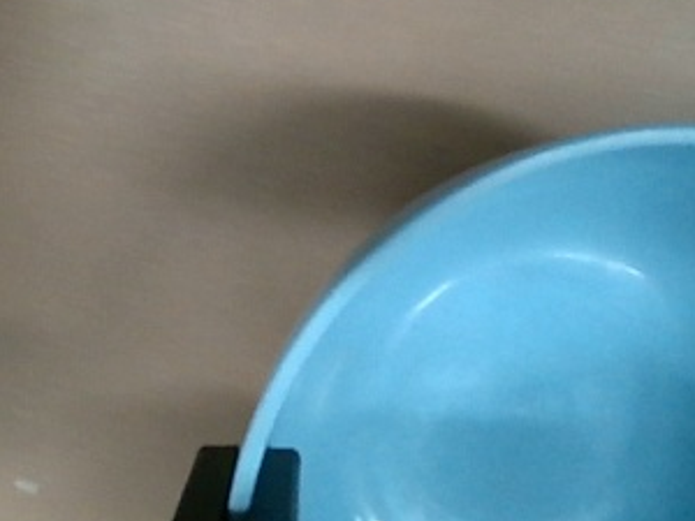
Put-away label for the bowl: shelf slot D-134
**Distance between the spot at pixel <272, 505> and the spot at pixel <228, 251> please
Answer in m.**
0.069

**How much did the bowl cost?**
The photo doesn't show the bowl's price, so I can't tell.

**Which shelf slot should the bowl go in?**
The bowl should go in shelf slot D-134.

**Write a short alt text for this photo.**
A light blue bowl, partly out of frame, sits on a tan surface with a black gripper tip at its rim.

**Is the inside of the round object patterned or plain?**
Plain, with shiny highlights

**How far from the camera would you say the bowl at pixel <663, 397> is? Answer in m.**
0.192

